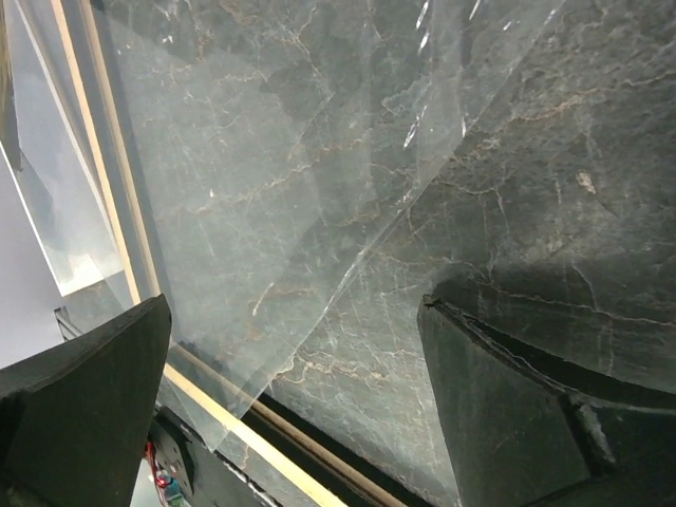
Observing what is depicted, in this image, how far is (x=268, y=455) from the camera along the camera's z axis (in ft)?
0.78

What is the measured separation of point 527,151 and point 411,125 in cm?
3.5

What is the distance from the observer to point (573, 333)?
0.13 metres

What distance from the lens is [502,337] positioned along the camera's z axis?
0.354 ft

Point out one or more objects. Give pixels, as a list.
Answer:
- clear sheet [276, 158]

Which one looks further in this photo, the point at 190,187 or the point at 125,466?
the point at 190,187

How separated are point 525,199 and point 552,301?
1.12 inches

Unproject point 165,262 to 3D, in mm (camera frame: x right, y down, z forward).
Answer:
(-116, 6, 298)

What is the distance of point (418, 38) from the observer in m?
0.13

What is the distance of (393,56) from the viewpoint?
13.4cm

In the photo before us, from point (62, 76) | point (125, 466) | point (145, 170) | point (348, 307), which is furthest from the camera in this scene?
point (62, 76)

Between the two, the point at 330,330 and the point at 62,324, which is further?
the point at 62,324

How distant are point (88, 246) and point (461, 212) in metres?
0.38

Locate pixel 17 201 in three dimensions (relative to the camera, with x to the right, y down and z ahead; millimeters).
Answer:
(-458, -75, 612)

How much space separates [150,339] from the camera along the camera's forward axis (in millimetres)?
125

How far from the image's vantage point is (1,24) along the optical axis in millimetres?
373

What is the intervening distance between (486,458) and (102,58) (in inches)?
11.28

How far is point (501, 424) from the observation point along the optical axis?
0.09 m
